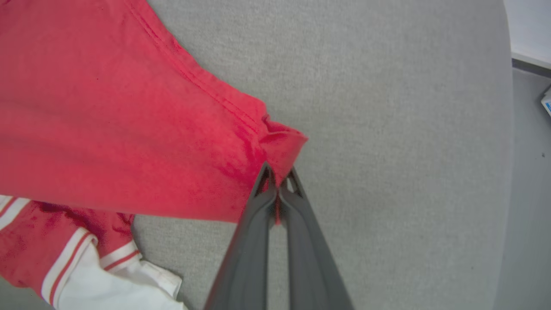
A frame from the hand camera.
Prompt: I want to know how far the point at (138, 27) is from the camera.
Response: Roughly 0.195 m

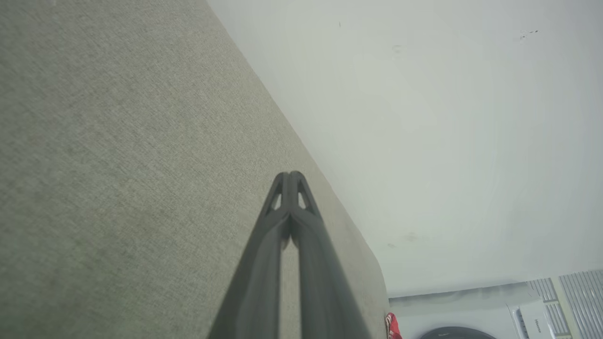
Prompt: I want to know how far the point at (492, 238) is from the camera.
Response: Roughly 0.855 m

